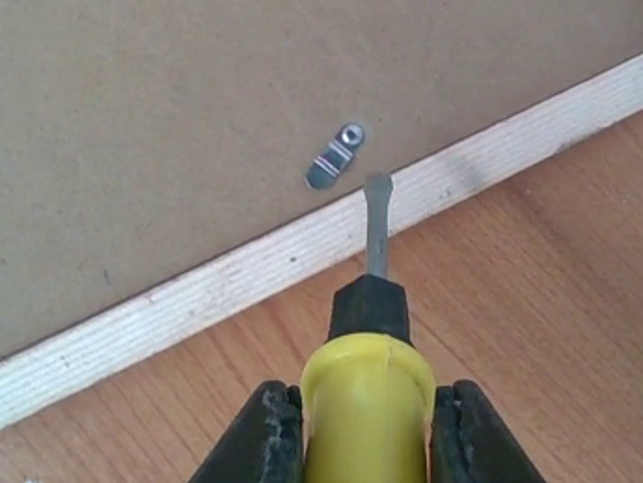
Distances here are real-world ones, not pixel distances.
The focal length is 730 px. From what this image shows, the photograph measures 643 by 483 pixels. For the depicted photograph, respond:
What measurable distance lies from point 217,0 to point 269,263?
80mm

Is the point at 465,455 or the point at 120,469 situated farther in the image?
the point at 120,469

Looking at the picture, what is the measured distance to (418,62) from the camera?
8.79 inches

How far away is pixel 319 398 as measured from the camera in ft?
0.309

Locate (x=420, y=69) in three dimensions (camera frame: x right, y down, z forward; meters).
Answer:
(0.031, -0.054, 0.223)

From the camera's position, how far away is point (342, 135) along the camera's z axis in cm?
21.8

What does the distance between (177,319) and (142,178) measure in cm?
4.1

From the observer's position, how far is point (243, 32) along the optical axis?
21.6cm

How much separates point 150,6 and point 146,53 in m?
0.014

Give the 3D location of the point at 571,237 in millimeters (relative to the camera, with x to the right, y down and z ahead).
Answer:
(79, -1, 227)

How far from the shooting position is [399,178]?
219mm

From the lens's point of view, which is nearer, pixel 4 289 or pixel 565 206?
pixel 4 289

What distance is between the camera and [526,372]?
0.223 m

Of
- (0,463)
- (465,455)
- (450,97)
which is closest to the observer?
(465,455)

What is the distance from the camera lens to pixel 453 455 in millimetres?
72

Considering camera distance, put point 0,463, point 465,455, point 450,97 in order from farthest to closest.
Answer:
point 450,97 → point 0,463 → point 465,455

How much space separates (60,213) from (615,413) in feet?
0.575

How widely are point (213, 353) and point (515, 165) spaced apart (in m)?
0.107

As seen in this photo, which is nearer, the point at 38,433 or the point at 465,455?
the point at 465,455

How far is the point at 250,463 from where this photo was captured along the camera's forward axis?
7.0 centimetres

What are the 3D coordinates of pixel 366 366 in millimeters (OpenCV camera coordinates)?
(6, 16, 97)

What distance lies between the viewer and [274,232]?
0.702 feet

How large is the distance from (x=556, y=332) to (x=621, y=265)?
0.101 feet
